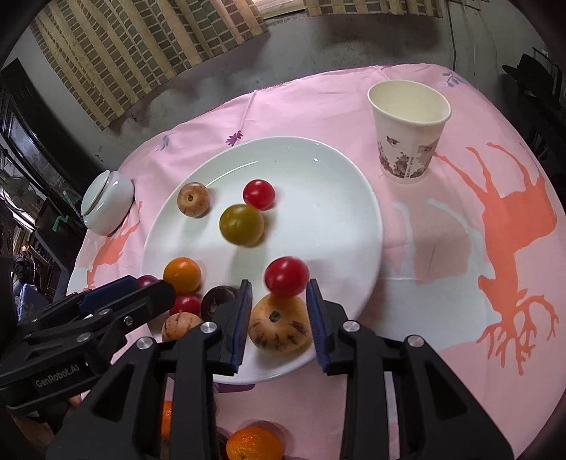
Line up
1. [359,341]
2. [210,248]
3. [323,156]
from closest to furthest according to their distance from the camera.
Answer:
[359,341]
[323,156]
[210,248]

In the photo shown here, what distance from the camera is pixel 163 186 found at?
1.071 ft

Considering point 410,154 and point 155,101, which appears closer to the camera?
point 410,154

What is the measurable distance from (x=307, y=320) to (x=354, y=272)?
5.3cm

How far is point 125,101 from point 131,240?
80.3 centimetres

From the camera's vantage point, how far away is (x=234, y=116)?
0.348 meters

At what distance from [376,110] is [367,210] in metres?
0.081

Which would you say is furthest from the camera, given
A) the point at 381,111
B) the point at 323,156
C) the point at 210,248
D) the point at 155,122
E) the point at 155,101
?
the point at 155,122

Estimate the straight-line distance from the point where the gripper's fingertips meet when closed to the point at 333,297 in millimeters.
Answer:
52

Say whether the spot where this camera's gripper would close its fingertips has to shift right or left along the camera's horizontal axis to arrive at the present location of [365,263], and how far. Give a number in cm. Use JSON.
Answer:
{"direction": "right", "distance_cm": 6.0}

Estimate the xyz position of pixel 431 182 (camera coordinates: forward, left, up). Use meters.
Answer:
(0.174, -0.149, 0.048)

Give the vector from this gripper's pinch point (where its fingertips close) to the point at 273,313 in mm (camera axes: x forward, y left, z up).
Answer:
(8, 6, -18)

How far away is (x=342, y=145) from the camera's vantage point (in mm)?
234

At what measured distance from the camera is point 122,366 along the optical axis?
4.5 cm

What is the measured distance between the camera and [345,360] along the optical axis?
0.059m

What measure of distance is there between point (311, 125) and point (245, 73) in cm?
67.4

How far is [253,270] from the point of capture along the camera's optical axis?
0.654 ft

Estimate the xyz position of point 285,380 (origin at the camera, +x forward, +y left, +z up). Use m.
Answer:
(0.145, -0.004, -0.120)

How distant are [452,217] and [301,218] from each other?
0.477ft

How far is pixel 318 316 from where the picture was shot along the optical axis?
8.2 cm

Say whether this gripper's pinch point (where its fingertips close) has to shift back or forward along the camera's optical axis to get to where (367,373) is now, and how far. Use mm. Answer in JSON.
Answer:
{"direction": "back", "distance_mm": 82}

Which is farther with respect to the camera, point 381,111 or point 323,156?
point 323,156

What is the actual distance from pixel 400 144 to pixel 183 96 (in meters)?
0.963

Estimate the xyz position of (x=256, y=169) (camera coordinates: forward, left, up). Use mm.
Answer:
(252, 29, 74)

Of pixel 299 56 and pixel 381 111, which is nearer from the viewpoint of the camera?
pixel 381 111

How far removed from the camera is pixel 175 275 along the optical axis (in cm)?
18.3

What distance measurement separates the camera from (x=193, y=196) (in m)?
0.238
